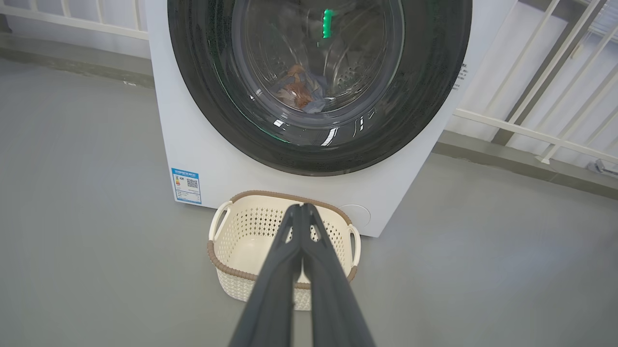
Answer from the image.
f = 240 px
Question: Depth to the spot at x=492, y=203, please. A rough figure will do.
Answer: 102 centimetres

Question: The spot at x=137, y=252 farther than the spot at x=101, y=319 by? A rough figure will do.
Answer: 12 centimetres

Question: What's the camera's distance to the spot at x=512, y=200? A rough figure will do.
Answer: 109 centimetres

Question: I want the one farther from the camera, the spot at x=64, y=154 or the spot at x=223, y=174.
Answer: the spot at x=64, y=154

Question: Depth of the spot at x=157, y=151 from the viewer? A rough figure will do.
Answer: 79 centimetres

